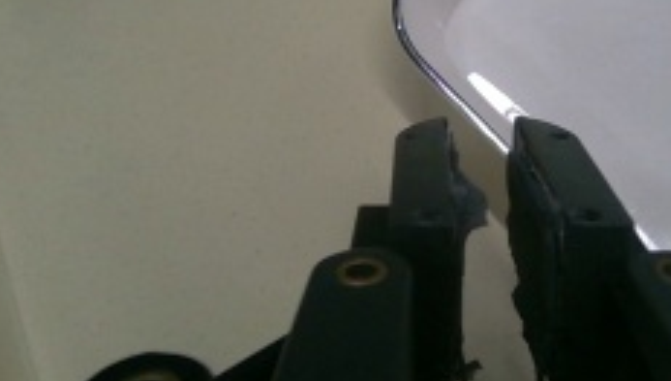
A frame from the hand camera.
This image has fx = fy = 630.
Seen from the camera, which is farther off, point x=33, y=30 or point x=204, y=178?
point x=33, y=30
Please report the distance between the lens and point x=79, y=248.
168 mm
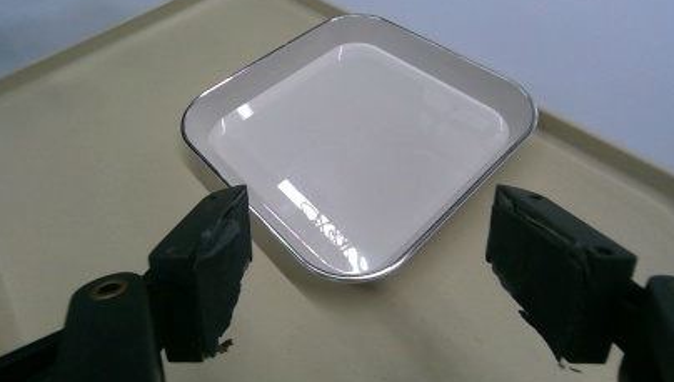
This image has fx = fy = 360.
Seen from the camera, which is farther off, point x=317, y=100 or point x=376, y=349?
point x=317, y=100
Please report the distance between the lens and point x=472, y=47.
249 mm
